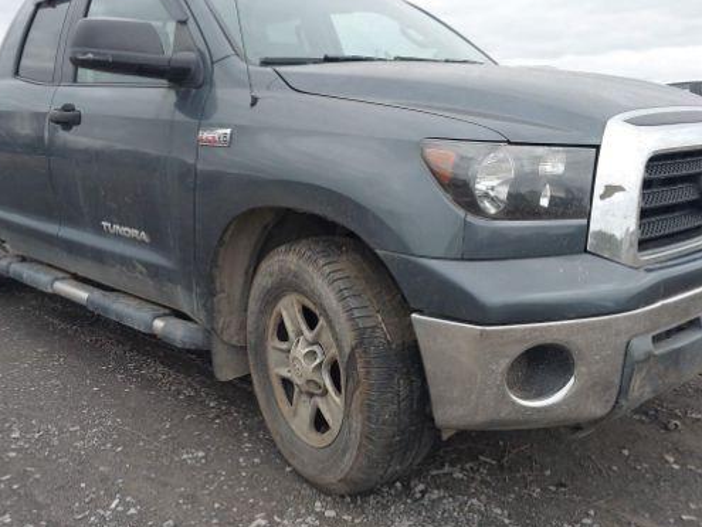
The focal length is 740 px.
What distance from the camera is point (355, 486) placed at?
2437 millimetres

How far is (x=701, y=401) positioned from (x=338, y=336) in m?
1.88

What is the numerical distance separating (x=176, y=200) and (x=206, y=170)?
0.24 metres

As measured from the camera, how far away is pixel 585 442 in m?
2.94

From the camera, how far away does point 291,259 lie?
2.46 m

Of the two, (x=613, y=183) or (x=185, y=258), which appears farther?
(x=185, y=258)

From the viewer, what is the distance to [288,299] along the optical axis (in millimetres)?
2539

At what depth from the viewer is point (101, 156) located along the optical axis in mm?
3174

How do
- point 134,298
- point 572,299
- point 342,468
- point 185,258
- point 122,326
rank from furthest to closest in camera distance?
point 122,326 > point 134,298 > point 185,258 > point 342,468 > point 572,299

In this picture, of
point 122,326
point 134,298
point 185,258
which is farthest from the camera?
point 122,326

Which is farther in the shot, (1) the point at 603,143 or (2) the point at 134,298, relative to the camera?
(2) the point at 134,298

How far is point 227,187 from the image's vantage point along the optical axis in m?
2.60

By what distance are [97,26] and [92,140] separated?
68 cm

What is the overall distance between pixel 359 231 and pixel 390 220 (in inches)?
5.1

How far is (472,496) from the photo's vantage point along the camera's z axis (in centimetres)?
258

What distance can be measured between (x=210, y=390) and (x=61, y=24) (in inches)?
81.2

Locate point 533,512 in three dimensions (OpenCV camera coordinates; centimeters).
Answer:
(60, 82, 249)

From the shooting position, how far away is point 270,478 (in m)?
2.71

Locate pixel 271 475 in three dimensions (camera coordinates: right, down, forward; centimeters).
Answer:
(-29, 78, 273)

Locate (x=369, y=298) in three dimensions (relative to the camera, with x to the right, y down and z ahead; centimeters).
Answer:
(6, 11, 226)

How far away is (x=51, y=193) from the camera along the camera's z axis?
11.9 feet

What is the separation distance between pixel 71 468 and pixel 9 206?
1.91 meters
